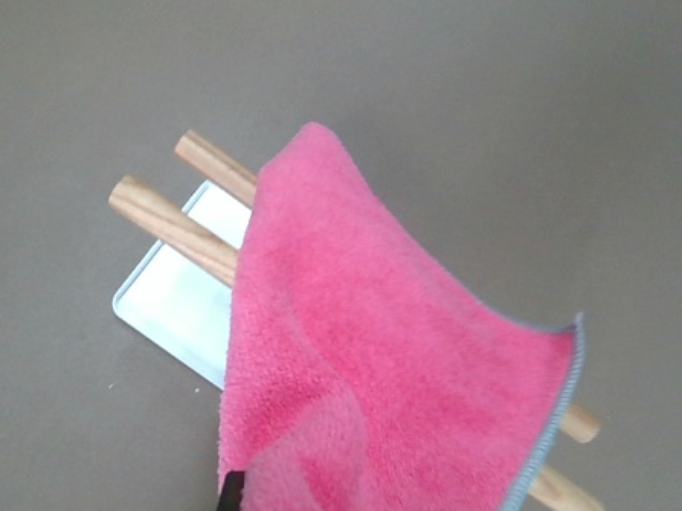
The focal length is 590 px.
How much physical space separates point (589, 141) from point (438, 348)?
295 millimetres

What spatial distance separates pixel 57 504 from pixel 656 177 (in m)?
0.458

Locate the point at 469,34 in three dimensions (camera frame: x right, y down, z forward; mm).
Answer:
(93, -162, 448)

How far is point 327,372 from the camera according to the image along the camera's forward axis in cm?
19.0

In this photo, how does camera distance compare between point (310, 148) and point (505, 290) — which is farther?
point (505, 290)

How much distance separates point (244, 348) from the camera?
18.4 cm

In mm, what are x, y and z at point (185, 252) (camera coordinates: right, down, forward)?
(-61, -1, 229)

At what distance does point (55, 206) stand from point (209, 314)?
115 millimetres

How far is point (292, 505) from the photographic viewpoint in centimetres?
13.0

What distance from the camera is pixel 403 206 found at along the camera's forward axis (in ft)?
1.317

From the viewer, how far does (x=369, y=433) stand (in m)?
0.182

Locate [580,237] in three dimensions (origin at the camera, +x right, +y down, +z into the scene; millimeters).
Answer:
(166, -12, 428)

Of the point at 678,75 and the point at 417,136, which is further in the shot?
the point at 678,75

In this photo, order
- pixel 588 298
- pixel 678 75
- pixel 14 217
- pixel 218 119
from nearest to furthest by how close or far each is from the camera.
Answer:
pixel 14 217
pixel 218 119
pixel 588 298
pixel 678 75

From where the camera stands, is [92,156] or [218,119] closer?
[92,156]

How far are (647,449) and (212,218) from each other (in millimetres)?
322

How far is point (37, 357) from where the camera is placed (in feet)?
1.065

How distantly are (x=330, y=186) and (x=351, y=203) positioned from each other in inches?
0.45

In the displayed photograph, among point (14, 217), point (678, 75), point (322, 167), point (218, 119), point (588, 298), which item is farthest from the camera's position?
point (678, 75)

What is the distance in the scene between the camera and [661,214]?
448mm

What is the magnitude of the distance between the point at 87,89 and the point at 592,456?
0.403 meters

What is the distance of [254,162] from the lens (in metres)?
0.385

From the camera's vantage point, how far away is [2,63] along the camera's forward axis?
1.189 feet
